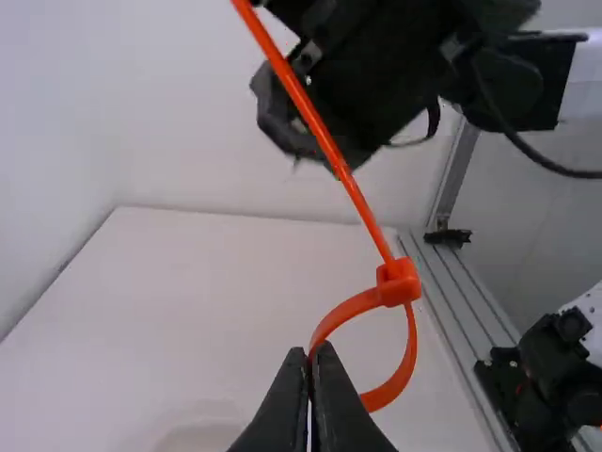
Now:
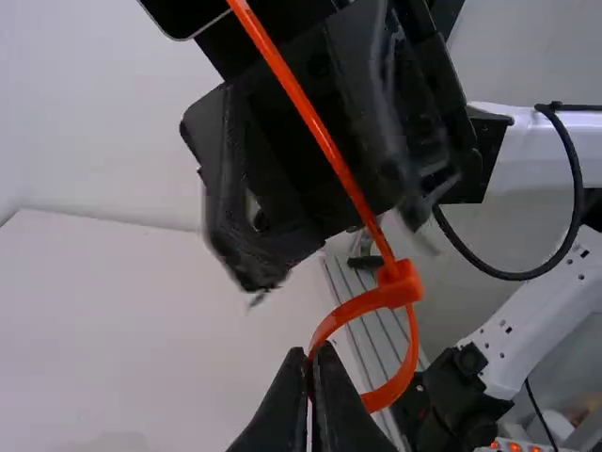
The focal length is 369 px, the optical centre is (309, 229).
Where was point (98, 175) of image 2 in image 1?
[178, 169]
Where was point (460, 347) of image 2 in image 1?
[561, 313]
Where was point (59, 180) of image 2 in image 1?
[146, 177]
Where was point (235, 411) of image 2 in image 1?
hidden
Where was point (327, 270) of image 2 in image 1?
[403, 247]
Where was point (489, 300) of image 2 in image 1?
[588, 273]
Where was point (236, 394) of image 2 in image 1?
hidden
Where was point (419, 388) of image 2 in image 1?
[513, 363]
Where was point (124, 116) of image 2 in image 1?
[197, 110]
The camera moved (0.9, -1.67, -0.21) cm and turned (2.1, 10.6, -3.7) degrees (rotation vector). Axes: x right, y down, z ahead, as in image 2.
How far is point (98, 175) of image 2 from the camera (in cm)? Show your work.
Match in image 1: (178, 169)
Lens distortion: small
With the camera's turn undone = (178, 169) rotated by (-2.1, -10.6, 3.7) degrees = (100, 167)
Shift in y = 167 − 175 = -8 px, too small to triangulate
Depth ≈ 78.9 cm
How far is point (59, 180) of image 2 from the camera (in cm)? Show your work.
Match in image 1: (146, 177)
Lens distortion: small
With the camera's turn undone = (146, 177) rotated by (-2.1, -10.6, 3.7) degrees = (61, 172)
Shift in y = 172 − 180 = -8 px, too small to triangulate
Depth ≈ 78.0 cm
